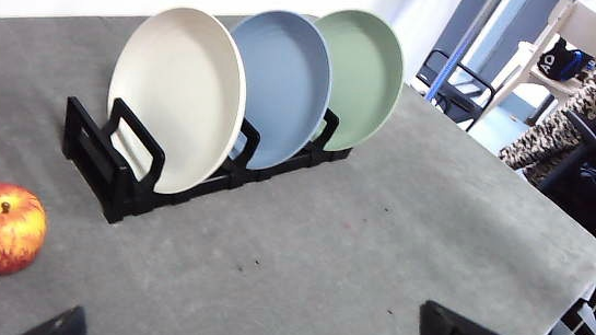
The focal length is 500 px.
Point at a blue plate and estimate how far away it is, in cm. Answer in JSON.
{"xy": [281, 46], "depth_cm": 63.3}
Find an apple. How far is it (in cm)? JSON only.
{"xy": [1, 218], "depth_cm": 41.1}
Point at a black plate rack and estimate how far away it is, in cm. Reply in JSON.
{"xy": [123, 196], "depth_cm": 51.5}
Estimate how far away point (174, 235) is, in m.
0.545
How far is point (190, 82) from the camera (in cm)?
55.9
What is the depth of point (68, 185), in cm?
54.5
